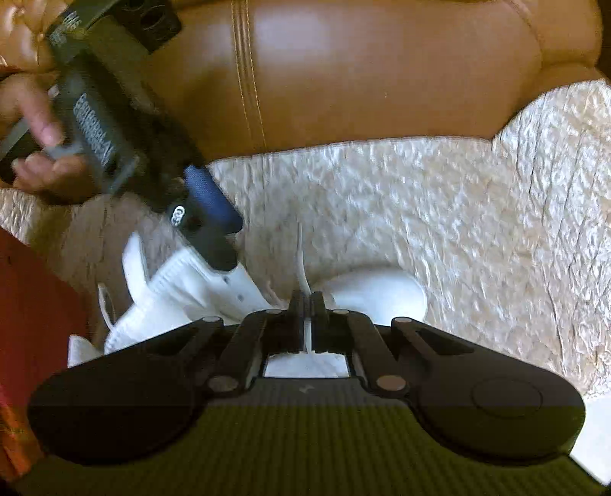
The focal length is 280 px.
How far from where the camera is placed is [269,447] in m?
0.04

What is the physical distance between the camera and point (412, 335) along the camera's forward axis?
0.08 metres

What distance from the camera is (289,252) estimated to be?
15.33 inches

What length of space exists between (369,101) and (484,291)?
33.6 cm

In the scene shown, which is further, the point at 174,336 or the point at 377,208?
the point at 377,208

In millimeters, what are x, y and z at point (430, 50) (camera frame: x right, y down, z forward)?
(194, -314, 346)

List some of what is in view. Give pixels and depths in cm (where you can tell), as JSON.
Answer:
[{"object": "white shoe", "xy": [237, 290]}, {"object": "brown leather sofa", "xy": [343, 77], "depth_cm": 37.3}, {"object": "white lace", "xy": [301, 266]}, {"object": "quilted cover", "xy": [438, 213], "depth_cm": 40.3}]

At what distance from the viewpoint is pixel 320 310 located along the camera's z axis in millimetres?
112

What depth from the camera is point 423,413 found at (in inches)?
1.84

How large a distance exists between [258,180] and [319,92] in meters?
0.17

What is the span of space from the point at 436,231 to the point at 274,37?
0.37 meters

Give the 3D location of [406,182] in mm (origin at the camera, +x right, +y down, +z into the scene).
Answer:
(154, -101, 428)

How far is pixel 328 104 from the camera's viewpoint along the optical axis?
40.2 cm

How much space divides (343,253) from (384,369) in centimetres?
32.3

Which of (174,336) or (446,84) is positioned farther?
(446,84)

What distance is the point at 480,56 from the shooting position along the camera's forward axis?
1.127ft

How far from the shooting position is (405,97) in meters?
0.40

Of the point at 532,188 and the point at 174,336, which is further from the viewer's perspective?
the point at 532,188
